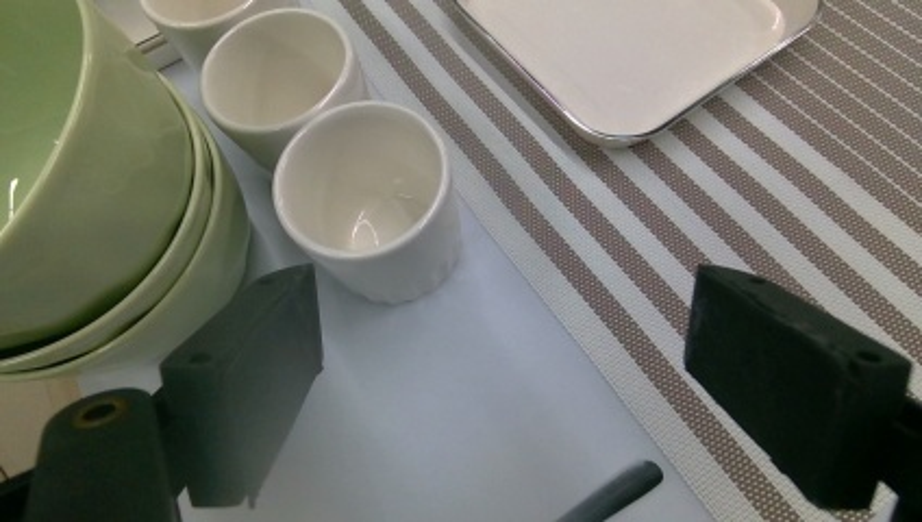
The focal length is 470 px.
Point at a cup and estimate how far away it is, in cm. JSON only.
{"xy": [279, 70], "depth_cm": 21.8}
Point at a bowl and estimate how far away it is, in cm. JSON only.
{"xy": [94, 133], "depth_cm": 11.8}
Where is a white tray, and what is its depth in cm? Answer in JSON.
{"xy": [625, 59], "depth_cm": 25.2}
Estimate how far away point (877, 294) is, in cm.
19.9
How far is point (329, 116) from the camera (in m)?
0.17
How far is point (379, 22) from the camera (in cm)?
27.9
